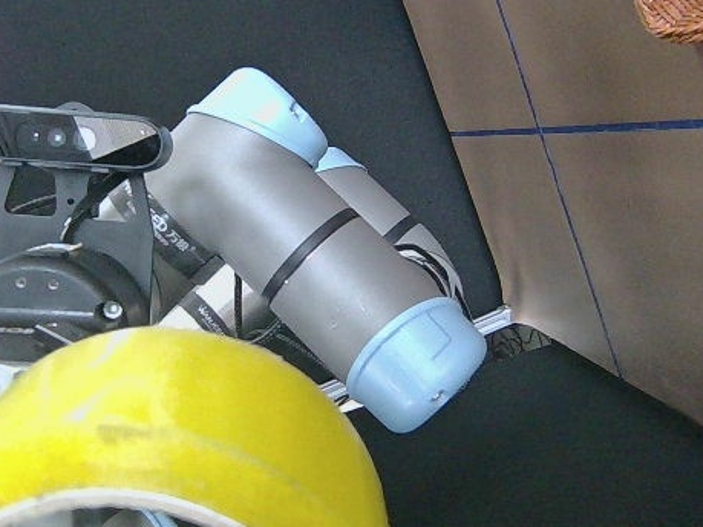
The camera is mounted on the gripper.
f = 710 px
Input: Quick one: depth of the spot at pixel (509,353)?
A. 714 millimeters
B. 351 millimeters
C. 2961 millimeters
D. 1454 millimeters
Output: D. 1454 millimeters
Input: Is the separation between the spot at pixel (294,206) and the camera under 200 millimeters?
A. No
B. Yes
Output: A. No
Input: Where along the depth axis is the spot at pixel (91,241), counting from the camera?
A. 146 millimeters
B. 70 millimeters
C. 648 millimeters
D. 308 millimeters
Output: D. 308 millimeters
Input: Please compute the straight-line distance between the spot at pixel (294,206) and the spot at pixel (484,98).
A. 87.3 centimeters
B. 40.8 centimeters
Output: A. 87.3 centimeters
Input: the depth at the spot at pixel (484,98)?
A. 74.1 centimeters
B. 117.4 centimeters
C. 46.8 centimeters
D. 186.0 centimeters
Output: B. 117.4 centimeters
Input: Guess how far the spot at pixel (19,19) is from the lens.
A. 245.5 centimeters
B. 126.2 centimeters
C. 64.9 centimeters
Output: B. 126.2 centimeters
